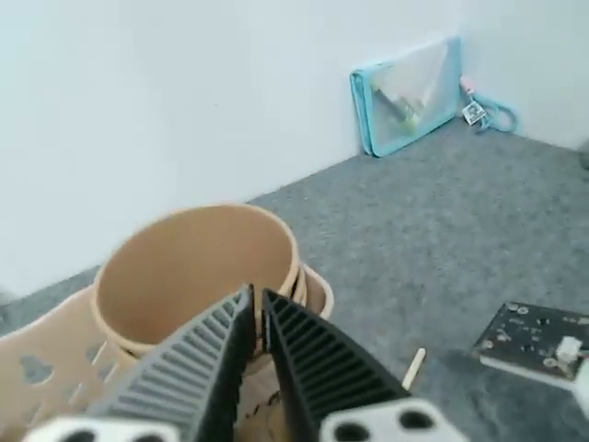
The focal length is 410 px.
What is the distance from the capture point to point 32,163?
1.233 feet

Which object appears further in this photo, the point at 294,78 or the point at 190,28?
the point at 294,78

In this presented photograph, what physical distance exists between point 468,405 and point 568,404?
6.3cm

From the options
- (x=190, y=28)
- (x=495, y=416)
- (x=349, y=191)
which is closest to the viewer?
(x=495, y=416)

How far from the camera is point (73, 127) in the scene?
38.5 cm

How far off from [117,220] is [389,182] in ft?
1.022

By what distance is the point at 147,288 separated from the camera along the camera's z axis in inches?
6.87

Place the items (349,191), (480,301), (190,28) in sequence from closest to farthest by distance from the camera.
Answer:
(480,301) < (190,28) < (349,191)

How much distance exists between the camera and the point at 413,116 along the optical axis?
624 millimetres

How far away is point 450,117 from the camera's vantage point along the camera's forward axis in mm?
665

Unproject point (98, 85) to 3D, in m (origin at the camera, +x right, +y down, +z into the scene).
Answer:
(-0.178, -0.126, 0.384)

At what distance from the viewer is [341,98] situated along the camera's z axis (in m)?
0.566

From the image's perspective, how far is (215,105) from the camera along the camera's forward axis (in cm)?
46.1

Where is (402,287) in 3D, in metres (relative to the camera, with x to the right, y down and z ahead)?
(0.095, 0.056, 0.360)

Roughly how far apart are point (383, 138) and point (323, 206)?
190 mm

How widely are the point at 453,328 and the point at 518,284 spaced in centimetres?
8.0

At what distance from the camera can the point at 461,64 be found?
650 mm

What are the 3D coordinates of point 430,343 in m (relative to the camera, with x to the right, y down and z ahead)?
(0.103, 0.091, 0.313)

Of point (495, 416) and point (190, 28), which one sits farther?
point (190, 28)

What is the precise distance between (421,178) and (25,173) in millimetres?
415

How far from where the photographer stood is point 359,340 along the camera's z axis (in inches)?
12.55

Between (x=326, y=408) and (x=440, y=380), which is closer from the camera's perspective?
(x=326, y=408)

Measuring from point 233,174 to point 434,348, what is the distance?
1.012 ft
